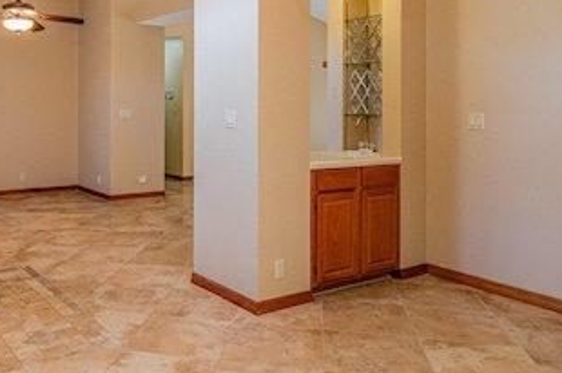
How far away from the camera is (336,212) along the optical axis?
3.75 meters

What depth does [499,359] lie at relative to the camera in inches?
120

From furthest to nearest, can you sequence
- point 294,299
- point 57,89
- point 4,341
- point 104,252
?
point 57,89 > point 104,252 > point 294,299 > point 4,341

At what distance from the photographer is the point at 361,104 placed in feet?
14.5

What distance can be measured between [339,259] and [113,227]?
2.69m

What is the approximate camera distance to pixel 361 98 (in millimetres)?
4420

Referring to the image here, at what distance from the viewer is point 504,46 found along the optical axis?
3.77 metres

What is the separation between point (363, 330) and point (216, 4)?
2.26 metres

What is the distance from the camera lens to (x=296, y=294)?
356 cm

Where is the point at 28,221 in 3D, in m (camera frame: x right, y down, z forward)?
(-2.85, 0.41, 5.46)

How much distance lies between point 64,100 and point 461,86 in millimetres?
5565

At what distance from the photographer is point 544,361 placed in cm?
306

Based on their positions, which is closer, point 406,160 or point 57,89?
point 406,160

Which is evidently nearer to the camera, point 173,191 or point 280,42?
point 280,42

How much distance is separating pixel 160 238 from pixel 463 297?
105 inches

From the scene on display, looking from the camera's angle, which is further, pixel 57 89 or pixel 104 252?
pixel 57 89

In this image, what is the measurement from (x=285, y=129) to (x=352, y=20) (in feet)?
5.30

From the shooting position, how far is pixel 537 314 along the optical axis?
371 cm

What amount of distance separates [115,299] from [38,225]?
7.92ft

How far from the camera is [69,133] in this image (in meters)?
7.31

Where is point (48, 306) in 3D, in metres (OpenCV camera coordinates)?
(-1.53, 0.79, 3.28)

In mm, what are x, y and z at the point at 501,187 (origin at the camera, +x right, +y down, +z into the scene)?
(1465, -33, 3932)

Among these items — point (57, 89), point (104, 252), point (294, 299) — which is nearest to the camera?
point (294, 299)
